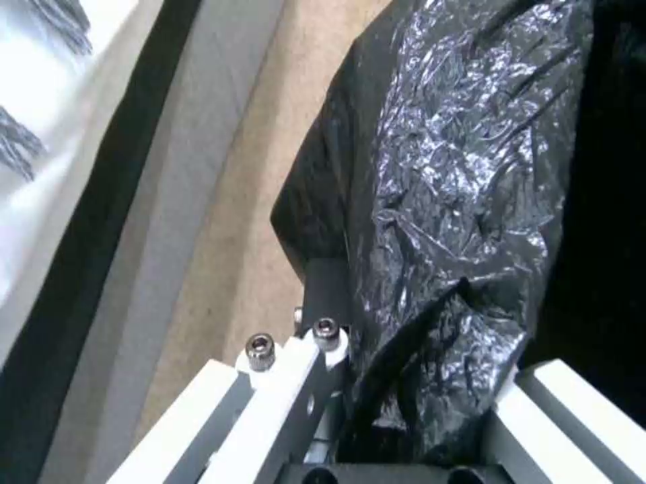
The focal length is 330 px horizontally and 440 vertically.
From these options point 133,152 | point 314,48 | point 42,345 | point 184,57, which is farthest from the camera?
point 314,48

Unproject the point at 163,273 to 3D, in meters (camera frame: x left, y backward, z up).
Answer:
(0.238, -0.486, -0.032)

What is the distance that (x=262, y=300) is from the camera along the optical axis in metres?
0.50

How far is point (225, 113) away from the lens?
0.56 metres

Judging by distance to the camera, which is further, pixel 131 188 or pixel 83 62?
pixel 131 188

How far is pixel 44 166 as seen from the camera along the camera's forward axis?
0.21 metres

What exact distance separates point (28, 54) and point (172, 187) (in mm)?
284

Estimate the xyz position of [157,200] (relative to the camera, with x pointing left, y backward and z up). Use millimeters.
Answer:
(229, -448, 45)

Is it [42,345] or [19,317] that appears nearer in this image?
[19,317]

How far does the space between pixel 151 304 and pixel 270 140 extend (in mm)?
284

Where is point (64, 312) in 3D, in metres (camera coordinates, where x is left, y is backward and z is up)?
(0.226, -0.283, -0.044)

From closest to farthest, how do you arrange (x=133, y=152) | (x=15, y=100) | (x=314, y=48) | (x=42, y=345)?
(x=15, y=100) → (x=42, y=345) → (x=133, y=152) → (x=314, y=48)

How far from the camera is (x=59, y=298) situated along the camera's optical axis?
27.7cm

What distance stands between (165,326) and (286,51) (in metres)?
0.45

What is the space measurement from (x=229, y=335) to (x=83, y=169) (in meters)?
0.27

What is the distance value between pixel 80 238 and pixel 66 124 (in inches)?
4.00

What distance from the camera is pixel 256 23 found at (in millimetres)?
609

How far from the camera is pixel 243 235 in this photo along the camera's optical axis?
54.1 cm

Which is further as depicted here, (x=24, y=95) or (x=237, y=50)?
(x=237, y=50)

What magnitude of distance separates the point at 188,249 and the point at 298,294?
0.20m

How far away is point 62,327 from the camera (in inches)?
11.10

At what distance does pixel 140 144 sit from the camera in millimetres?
353

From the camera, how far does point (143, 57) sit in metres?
0.34
